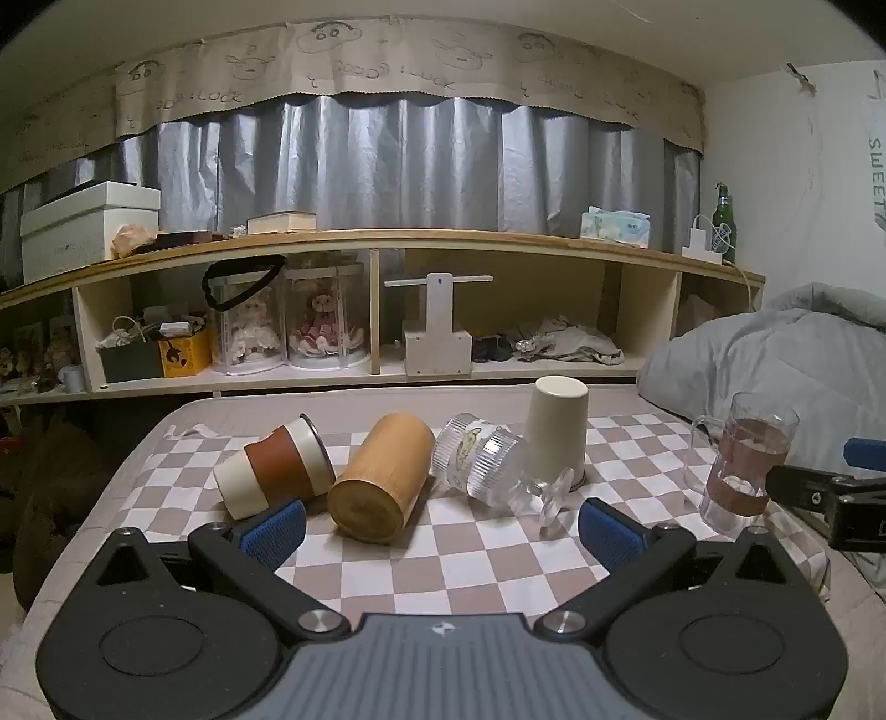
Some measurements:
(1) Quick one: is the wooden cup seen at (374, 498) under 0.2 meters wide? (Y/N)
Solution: Y
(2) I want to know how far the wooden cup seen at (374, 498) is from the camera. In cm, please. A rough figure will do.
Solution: 32
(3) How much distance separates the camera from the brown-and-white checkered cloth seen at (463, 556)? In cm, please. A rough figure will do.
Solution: 32
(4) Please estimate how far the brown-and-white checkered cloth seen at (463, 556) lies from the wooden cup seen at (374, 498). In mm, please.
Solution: 87
